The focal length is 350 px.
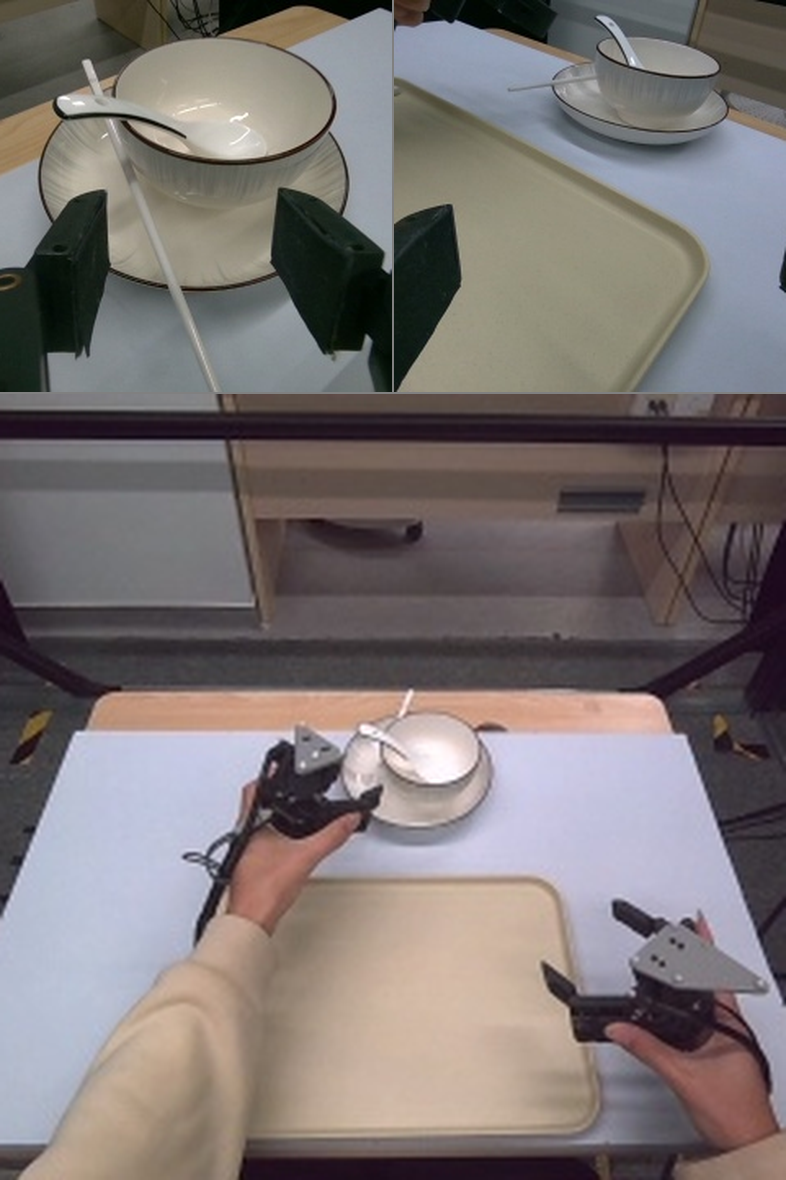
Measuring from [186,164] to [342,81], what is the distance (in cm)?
23.7

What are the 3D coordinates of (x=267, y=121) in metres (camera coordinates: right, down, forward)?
(0.043, -0.046, 0.227)

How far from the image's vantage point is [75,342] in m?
0.072

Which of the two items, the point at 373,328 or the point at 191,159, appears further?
the point at 191,159

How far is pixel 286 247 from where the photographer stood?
0.100 m

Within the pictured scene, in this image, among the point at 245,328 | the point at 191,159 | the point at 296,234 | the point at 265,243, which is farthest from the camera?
the point at 265,243

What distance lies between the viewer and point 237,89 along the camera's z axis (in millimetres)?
226

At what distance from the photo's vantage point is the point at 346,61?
1.148 feet

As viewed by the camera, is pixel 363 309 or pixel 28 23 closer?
pixel 363 309

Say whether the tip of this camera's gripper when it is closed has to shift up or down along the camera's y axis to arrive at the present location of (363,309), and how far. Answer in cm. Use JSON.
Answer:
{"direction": "down", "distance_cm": 1.8}

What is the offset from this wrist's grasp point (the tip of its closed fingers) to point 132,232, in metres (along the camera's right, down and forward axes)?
(-0.033, 0.014, 0.084)

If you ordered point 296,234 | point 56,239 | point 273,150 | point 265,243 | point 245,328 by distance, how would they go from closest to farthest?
point 56,239, point 296,234, point 245,328, point 265,243, point 273,150

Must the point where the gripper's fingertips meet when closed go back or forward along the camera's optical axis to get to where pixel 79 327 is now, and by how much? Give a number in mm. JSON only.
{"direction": "back", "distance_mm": 41}

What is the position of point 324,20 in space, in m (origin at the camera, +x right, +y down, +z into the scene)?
(0.155, -0.215, 0.452)

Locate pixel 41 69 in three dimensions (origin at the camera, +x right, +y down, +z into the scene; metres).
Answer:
(-0.663, -0.545, 1.447)

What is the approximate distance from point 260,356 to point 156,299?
5.6cm

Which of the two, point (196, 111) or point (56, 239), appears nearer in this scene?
point (56, 239)

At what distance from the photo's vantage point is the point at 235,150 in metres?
0.220

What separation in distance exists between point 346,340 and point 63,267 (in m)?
0.064

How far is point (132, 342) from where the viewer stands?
0.167m

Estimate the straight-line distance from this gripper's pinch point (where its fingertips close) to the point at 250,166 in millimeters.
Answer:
50

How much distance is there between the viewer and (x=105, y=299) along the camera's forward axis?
0.180 m

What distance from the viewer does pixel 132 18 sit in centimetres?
161.1

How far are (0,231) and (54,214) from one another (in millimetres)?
55

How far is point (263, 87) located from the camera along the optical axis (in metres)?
0.221

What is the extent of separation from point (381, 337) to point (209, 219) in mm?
138

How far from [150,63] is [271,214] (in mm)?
114
